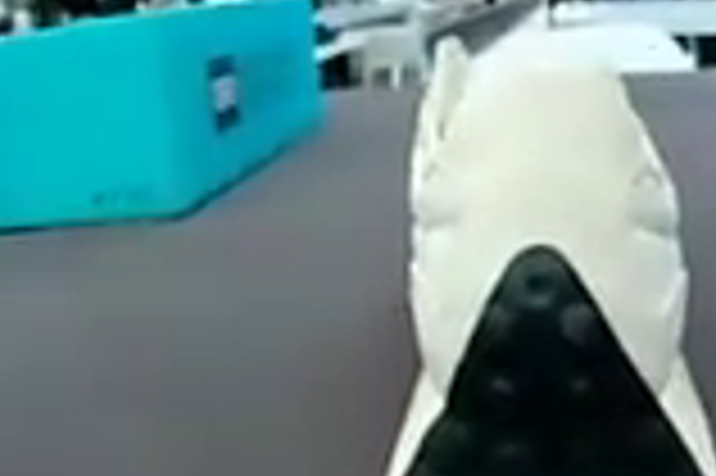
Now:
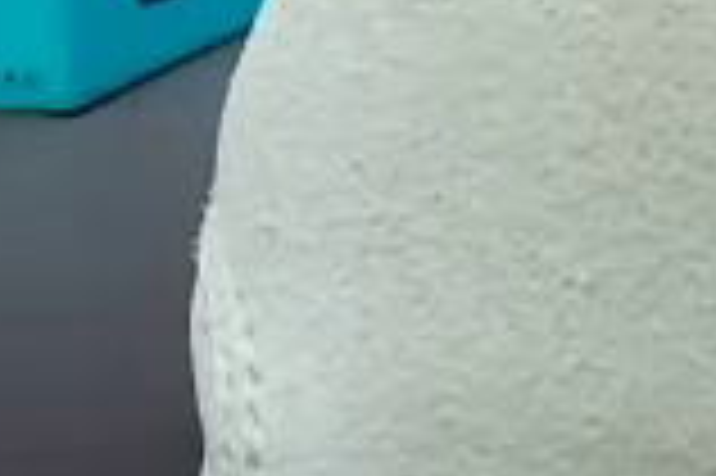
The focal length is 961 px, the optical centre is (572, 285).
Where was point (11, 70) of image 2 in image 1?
[129, 189]
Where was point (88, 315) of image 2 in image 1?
[257, 319]
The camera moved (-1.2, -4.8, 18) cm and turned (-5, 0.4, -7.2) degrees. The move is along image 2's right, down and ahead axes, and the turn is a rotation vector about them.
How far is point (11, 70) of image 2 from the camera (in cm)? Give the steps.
Match in image 1: (129, 189)
Lens distortion: too large to triangulate
Depth ≈ 41.0 cm
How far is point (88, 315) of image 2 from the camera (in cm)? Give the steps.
Match in image 1: (257, 319)
Lens distortion: too large to triangulate
Depth ≈ 24.1 cm
